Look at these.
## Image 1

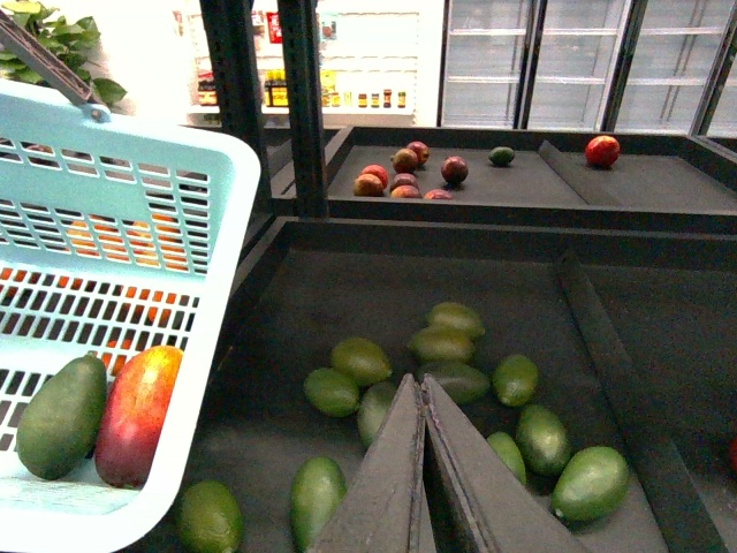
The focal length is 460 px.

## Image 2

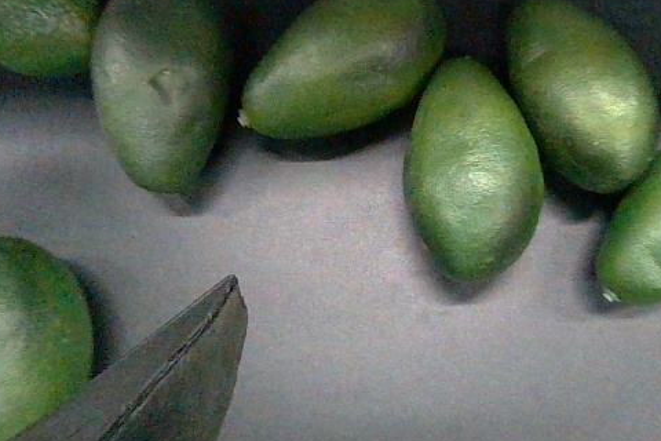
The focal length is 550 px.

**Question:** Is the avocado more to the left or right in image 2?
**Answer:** Right

